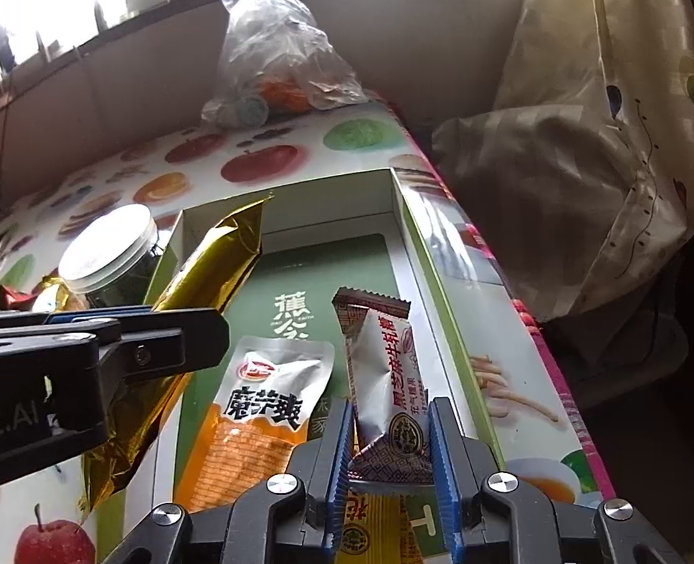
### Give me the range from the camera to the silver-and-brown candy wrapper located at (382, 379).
That's 11.4 cm.

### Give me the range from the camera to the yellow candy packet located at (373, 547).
That's 10.2 cm.

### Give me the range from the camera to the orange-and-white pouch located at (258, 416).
That's 15.5 cm.

